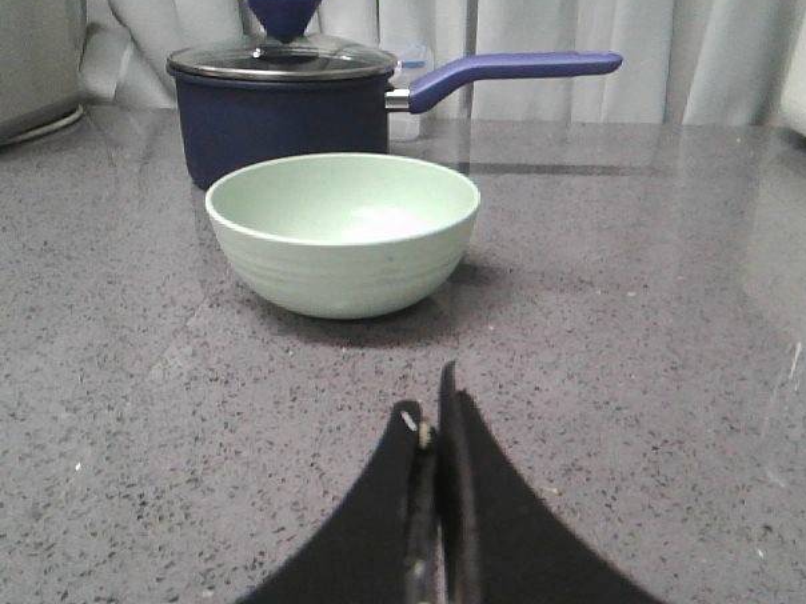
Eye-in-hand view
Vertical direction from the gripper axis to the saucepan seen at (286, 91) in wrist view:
up
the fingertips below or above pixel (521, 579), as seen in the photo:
above
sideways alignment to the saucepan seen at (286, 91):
9.4 cm left
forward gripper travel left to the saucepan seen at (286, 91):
35.8 cm
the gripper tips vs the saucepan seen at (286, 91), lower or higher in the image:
lower
